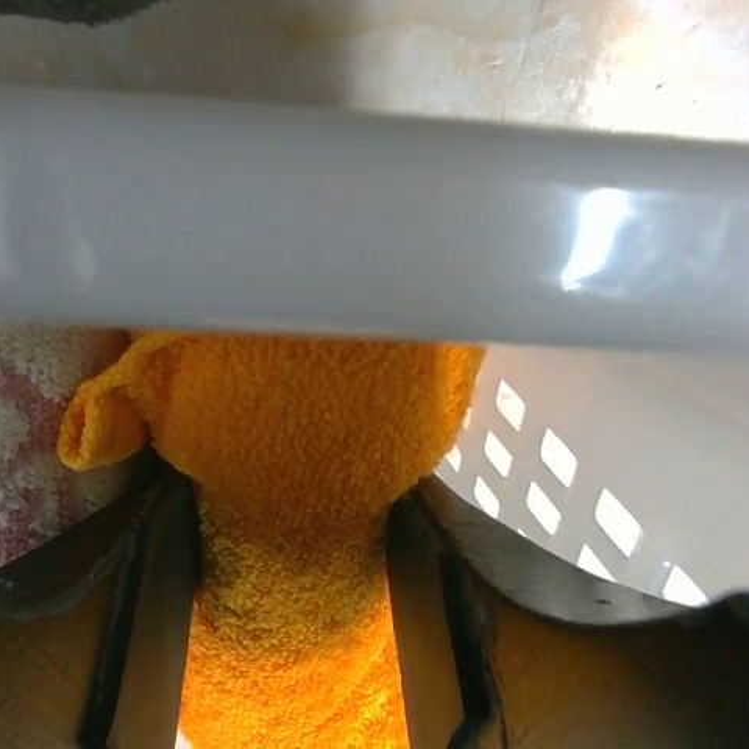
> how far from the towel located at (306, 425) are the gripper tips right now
4.6 centimeters.
